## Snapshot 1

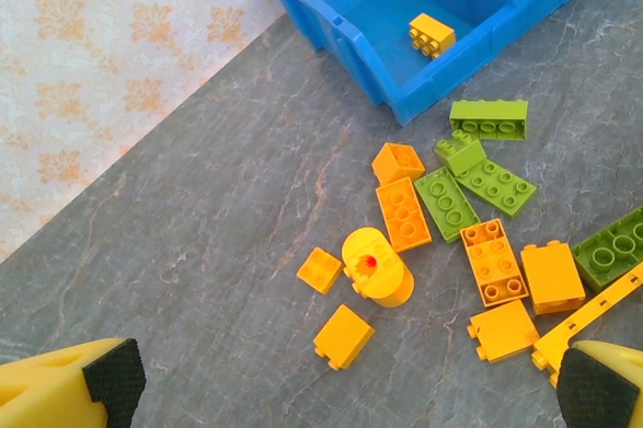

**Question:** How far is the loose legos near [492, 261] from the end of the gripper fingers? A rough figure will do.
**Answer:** 10 inches away.

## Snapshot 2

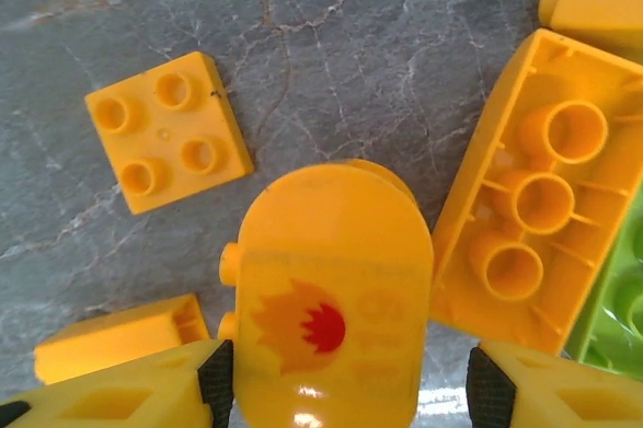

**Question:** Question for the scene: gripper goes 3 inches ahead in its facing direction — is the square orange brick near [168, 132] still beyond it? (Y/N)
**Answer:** N

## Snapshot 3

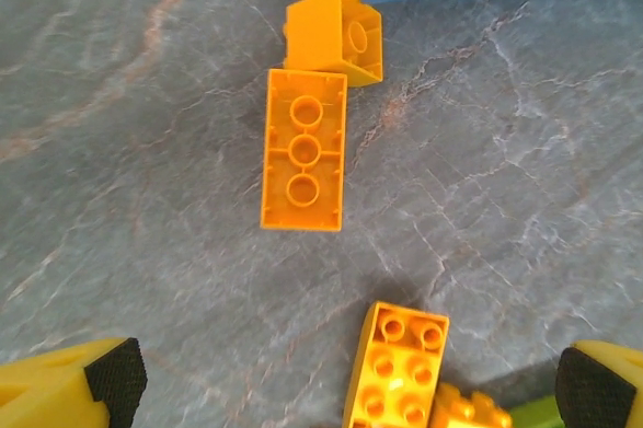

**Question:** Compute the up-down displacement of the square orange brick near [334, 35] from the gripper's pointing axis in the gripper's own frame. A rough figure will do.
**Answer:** Roughly 2 inches up.

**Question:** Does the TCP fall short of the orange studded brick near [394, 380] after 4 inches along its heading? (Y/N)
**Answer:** N

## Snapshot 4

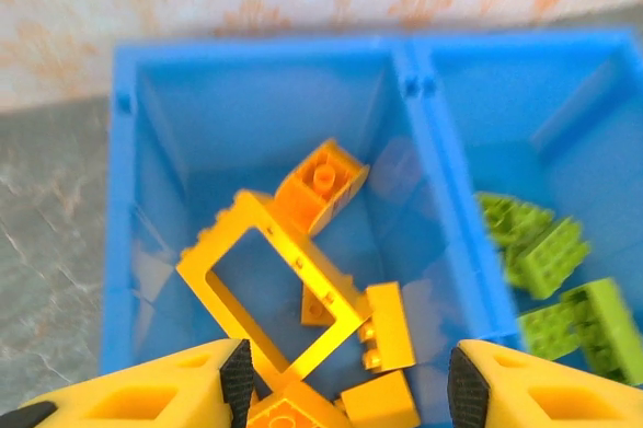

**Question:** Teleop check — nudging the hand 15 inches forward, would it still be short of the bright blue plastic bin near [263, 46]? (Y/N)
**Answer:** N

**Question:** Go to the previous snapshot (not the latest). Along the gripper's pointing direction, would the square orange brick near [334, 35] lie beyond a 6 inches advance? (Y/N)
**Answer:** N

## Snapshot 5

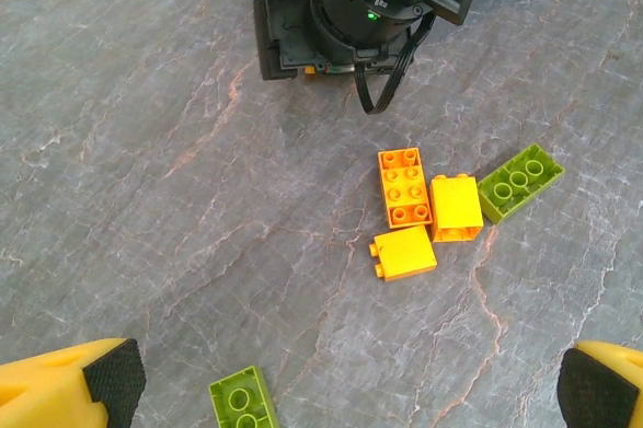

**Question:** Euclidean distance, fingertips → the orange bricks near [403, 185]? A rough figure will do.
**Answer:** It's 10 inches.

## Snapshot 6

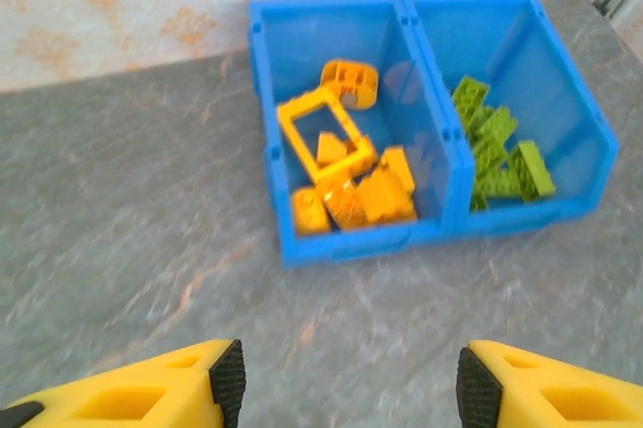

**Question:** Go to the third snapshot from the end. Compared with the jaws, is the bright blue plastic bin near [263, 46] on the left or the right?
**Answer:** My answer: left.

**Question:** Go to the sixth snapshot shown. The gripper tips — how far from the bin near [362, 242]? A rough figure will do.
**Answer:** Approximately 11 inches.

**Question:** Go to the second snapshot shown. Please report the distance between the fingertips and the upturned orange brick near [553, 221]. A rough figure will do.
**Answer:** approx 2 inches

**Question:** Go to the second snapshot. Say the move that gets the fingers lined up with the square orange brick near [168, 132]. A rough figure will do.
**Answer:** Approximately 2 inches left and 2 inches up.

